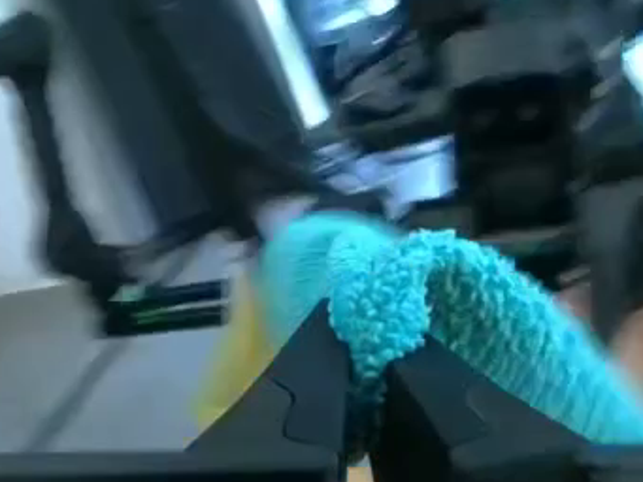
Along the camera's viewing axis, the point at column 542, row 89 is 24.8 cm out.
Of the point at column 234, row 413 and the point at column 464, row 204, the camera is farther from the point at column 464, row 204.
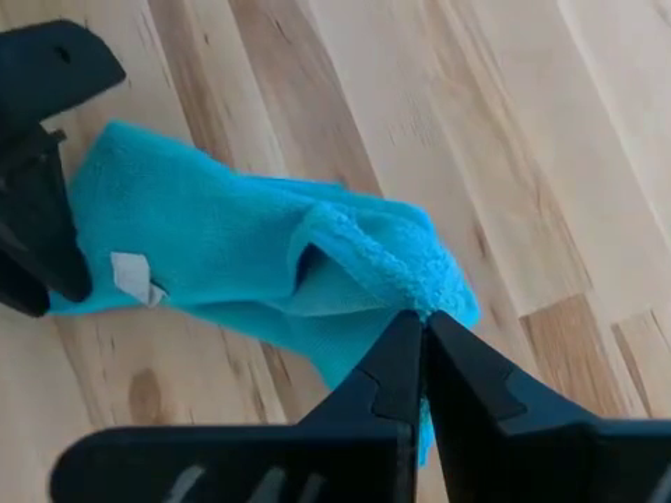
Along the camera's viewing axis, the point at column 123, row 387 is 24.8 cm out.
